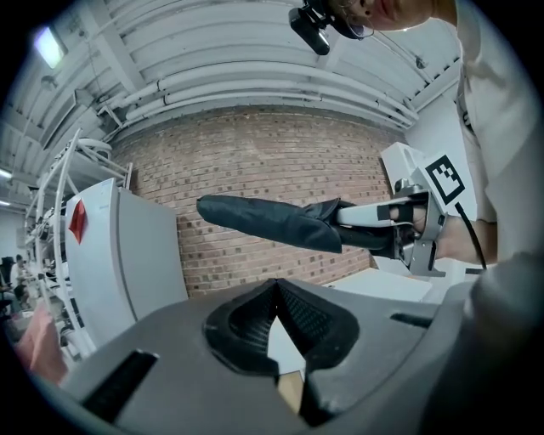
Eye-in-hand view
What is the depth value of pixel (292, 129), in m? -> 1.110 metres
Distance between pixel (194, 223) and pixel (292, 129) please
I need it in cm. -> 122.0 centimetres
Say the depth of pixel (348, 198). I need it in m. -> 1.094 metres
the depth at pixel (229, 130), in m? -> 1.020 metres
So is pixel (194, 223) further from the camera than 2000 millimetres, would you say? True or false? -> false
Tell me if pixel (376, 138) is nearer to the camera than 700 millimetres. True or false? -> false
